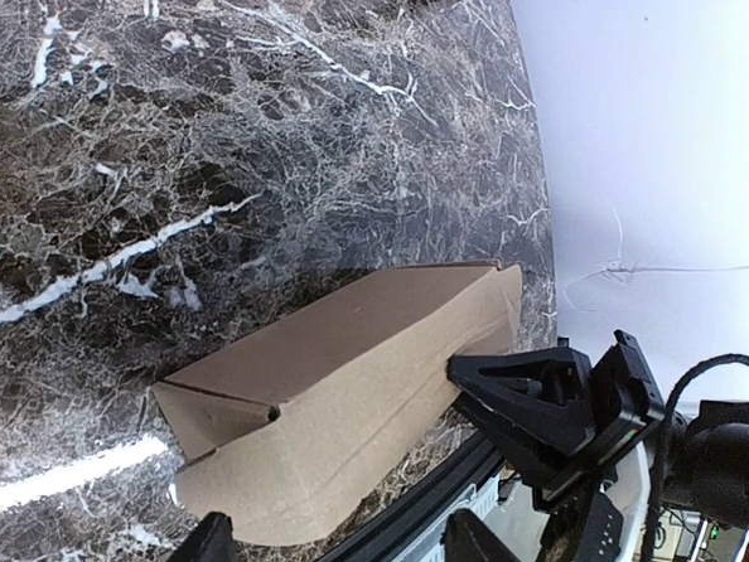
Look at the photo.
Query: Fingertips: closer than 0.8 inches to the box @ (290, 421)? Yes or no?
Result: no
